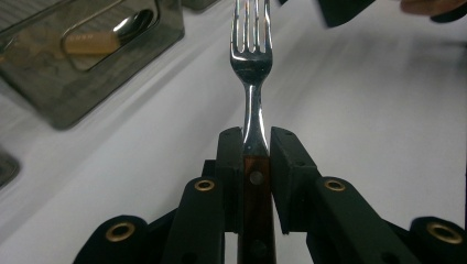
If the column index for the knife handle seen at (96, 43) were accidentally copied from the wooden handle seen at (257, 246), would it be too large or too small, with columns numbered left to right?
too large
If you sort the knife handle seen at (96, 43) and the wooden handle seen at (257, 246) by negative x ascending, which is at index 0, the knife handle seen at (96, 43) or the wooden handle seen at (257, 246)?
the wooden handle
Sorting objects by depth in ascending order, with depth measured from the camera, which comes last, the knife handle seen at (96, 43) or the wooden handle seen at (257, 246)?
the knife handle
